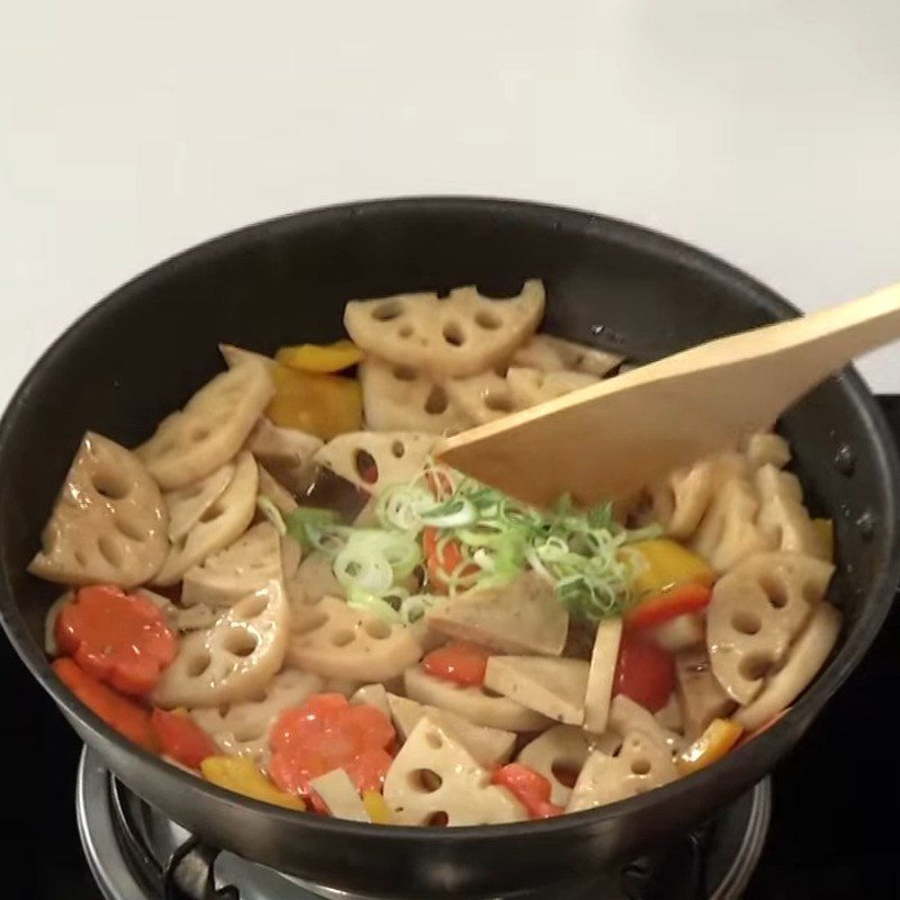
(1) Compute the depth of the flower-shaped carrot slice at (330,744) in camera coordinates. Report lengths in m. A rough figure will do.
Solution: 0.57 meters
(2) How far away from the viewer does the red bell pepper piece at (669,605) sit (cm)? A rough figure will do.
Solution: 60 centimeters
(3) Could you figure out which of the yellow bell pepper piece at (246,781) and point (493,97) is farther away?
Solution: Point (493,97)
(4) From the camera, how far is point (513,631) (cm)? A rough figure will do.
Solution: 59 centimeters
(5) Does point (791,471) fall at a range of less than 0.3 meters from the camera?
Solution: No
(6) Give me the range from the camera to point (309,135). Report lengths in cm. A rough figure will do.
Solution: 75 centimeters
